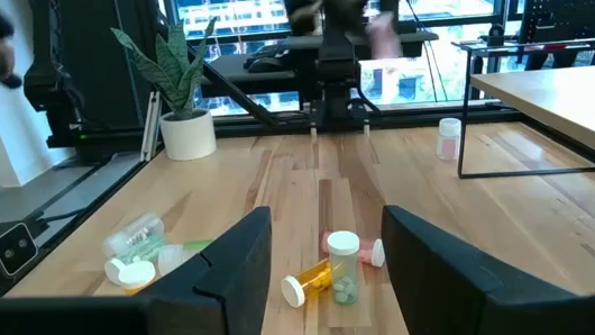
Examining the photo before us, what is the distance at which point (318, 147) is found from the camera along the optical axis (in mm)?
671

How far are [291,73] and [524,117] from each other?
2.058 feet

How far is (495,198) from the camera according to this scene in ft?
1.512

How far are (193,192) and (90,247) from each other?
0.155 m

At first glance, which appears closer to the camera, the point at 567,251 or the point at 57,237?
the point at 567,251

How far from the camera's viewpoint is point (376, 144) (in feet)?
2.167

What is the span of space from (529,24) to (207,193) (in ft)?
7.233

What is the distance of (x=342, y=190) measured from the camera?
1.683 ft

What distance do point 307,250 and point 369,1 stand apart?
308mm

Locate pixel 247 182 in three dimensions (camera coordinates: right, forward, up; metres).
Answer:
(-0.076, 0.559, -0.023)

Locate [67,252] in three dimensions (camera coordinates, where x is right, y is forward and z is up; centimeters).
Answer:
(-26.7, 42.4, -9.8)

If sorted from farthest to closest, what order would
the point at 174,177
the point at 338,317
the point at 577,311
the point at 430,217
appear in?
the point at 174,177 → the point at 430,217 → the point at 338,317 → the point at 577,311

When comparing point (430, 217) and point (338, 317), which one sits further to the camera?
point (430, 217)

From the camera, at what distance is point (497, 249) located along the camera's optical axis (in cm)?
36.9

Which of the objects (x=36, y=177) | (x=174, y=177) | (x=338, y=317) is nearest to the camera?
(x=338, y=317)

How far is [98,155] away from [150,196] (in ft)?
1.149

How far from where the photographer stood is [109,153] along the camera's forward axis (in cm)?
79.7

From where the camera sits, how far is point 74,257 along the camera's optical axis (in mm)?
411

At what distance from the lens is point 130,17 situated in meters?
0.693

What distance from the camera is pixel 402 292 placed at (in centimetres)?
9.2

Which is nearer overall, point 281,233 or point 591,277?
point 591,277

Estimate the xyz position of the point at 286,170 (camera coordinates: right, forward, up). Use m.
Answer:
(-0.017, 0.588, -0.004)

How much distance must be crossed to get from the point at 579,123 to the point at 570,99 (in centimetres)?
7.6
